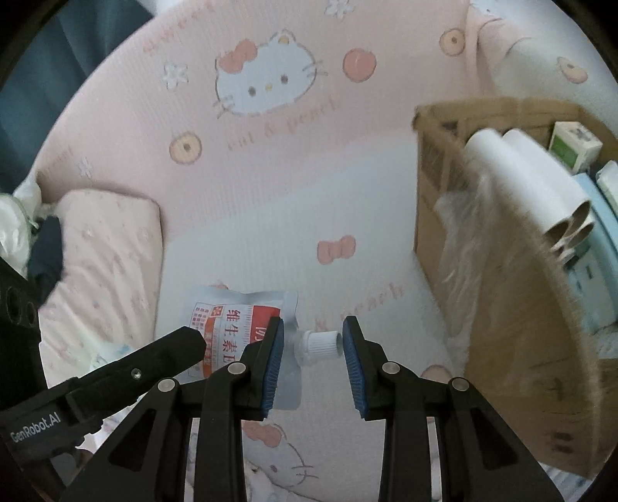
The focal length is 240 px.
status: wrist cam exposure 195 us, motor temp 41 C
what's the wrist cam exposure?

195 us

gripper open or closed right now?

partly open

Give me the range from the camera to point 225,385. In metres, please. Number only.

0.061

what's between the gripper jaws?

white cap of a spouted pouch

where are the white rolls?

in the cardboard box

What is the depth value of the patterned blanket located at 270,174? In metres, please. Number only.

0.391

